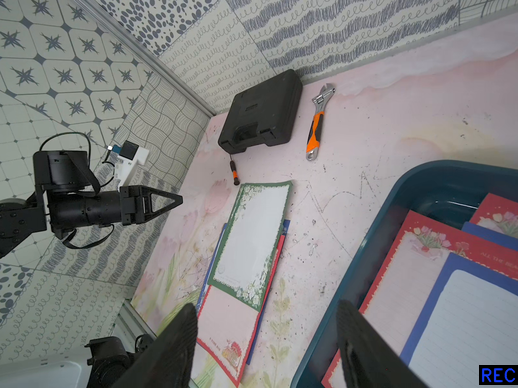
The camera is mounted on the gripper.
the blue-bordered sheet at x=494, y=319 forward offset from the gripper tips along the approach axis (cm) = 8.5
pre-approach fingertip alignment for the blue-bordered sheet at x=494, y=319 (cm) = right 23.7, down 12.4
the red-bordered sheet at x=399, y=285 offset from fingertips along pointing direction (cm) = 14.2
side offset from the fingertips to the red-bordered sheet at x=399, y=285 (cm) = right 17.7
